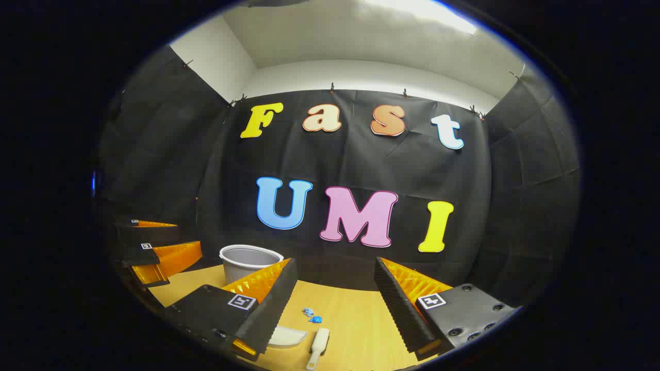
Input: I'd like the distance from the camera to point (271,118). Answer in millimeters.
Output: 910 millimeters
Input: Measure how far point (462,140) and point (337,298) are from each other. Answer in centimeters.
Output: 117.2 centimeters
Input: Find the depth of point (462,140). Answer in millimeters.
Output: 725 millimeters
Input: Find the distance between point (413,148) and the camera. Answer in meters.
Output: 0.753 meters
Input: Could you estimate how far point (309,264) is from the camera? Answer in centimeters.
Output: 68.6 centimeters
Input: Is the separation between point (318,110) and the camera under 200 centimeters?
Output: yes
